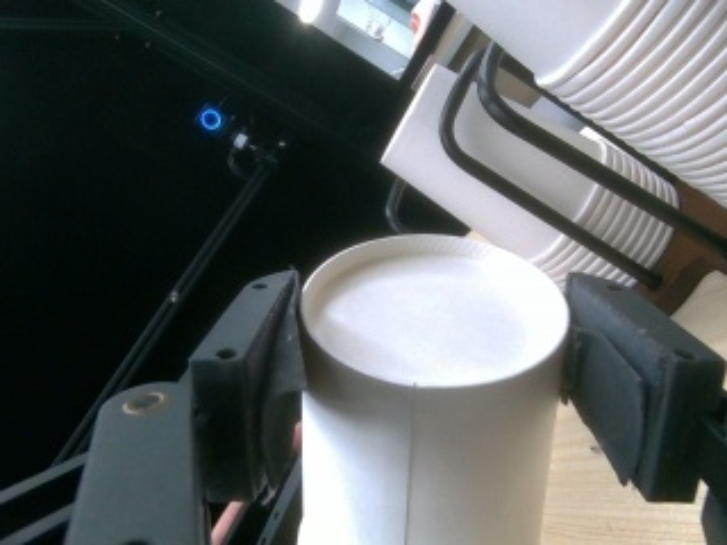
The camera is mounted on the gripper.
**Next, the distance between the cup at pixel [416, 455] and the surface at [621, 493]. Reply in plain English. Don't guess: give skip if it isn't shown.**
Around 15.3 centimeters.

**which is nearer, the surface at [360, 155] or the surface at [382, 439]
Reply in plain English.**
The surface at [382, 439], by the look of it.

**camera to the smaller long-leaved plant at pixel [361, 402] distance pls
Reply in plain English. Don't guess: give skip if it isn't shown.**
skip

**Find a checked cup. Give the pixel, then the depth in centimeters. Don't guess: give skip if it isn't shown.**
skip

